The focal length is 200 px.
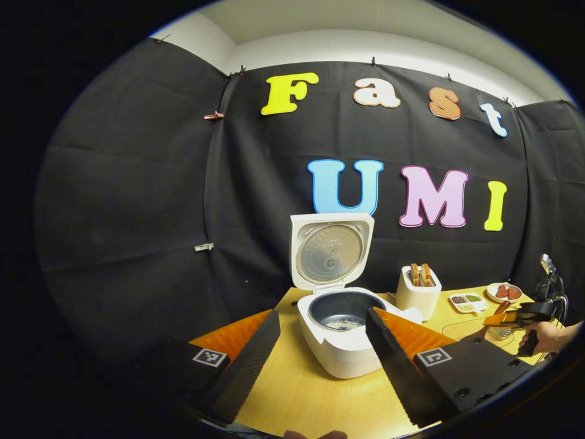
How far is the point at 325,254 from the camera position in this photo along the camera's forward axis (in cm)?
53.3

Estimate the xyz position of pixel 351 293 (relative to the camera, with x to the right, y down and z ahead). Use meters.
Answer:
(0.174, 0.258, 0.537)

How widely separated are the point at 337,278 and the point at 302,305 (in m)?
0.153

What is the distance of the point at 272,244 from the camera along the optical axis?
90.6cm

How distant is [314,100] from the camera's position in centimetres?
78.9

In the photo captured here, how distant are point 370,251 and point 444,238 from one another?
1.187 feet

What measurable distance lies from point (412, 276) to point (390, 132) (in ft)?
2.327

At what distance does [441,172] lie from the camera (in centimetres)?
67.6

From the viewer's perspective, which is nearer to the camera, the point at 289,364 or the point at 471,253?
the point at 289,364

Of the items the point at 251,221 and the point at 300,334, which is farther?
the point at 251,221

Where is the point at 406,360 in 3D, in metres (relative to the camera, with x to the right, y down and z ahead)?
(0.050, 0.077, 0.057)

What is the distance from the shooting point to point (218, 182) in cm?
92.0

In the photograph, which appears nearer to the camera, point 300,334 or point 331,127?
point 300,334

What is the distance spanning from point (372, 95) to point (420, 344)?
3.481 feet

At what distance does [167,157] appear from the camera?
666 millimetres

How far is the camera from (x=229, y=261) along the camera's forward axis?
939 mm

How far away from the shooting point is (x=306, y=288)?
21.83 inches

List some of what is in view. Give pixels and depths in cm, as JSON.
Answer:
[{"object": "white rice cooker", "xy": [342, 341], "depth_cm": 28.7}]
